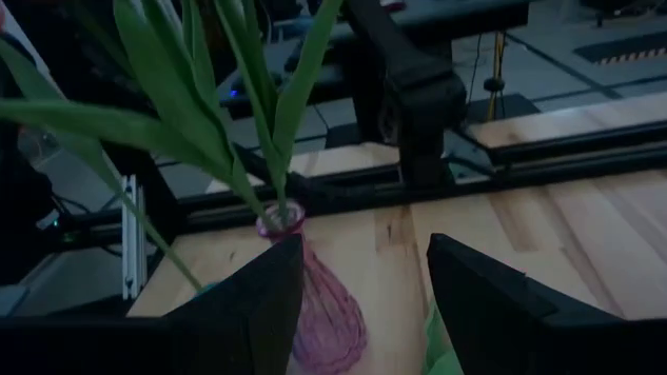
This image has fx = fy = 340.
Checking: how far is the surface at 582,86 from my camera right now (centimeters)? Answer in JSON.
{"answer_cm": 233.5}

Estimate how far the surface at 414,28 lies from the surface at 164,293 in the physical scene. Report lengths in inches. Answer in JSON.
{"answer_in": 24.7}

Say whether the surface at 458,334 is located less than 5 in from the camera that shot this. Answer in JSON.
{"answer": true}

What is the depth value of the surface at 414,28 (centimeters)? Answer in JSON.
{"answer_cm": 67.3}

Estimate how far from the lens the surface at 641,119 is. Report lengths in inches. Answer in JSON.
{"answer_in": 17.8}

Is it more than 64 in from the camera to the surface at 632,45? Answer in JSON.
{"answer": true}

